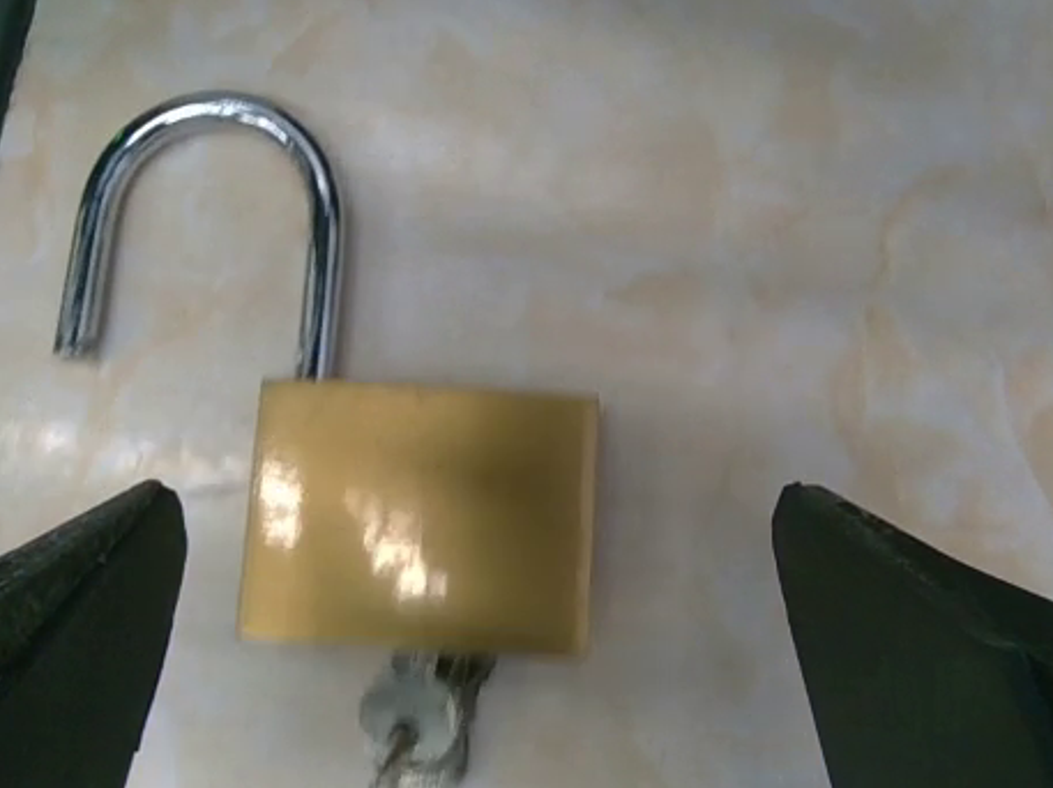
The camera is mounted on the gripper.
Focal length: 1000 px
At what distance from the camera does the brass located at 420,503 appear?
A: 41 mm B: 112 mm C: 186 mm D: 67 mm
C
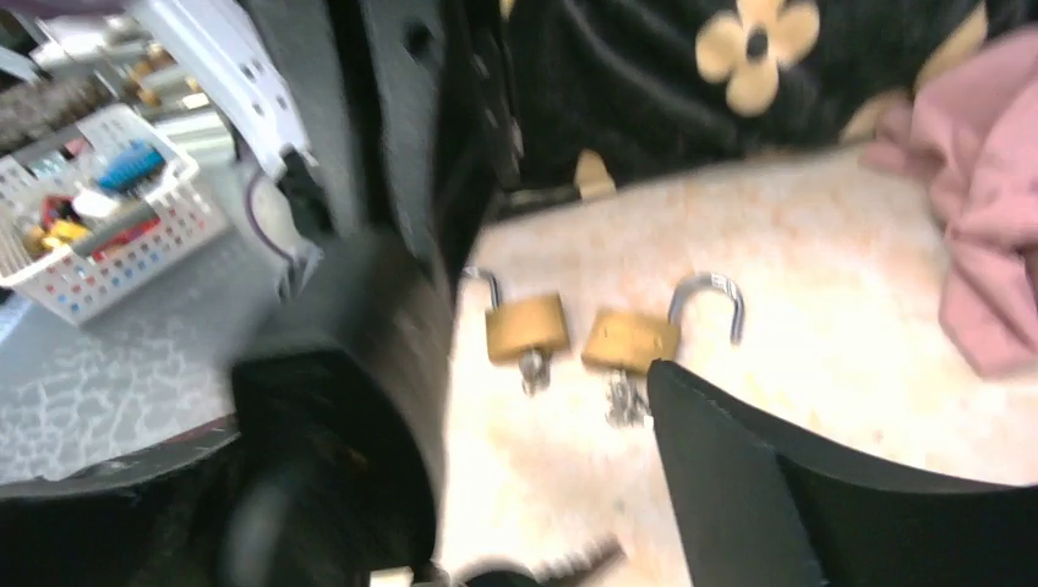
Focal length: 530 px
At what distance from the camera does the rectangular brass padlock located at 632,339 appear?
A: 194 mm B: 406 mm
B
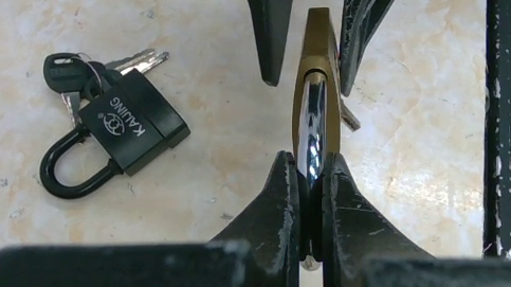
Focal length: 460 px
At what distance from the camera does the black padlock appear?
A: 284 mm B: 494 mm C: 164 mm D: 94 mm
A
